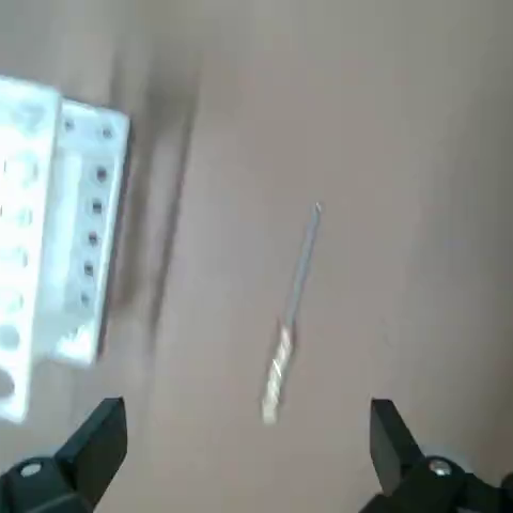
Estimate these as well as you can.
> how far ahead of the gripper tips is the white rack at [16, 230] along its axis
Answer in cm. Leave out the unit.
11.3
> Give me the in-plane correction for aiming the gripper at the white rack. Answer in cm.
15.6 left and 6.0 up
> Find: distance between gripper tips and the test tube brush. Answer in cm. Leave out the unit.
19.4
